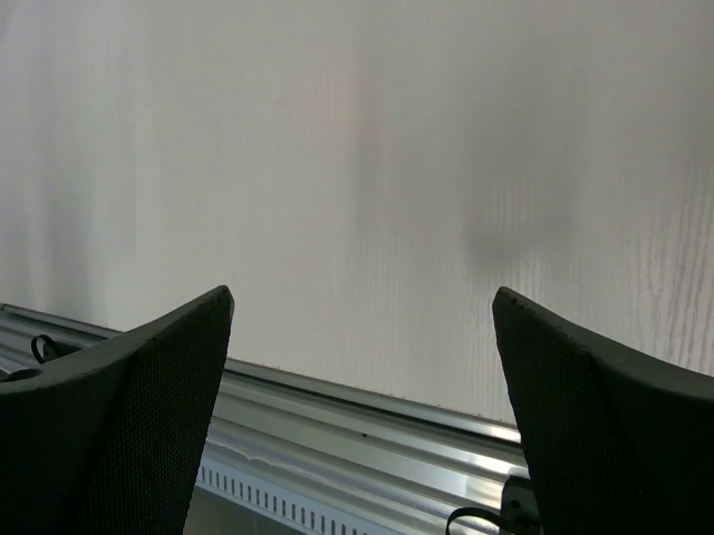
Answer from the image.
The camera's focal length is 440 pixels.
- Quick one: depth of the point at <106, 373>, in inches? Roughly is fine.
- 3 in
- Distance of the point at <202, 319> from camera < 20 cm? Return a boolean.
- True
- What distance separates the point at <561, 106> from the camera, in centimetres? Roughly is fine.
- 28 cm
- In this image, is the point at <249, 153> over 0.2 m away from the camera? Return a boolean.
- True
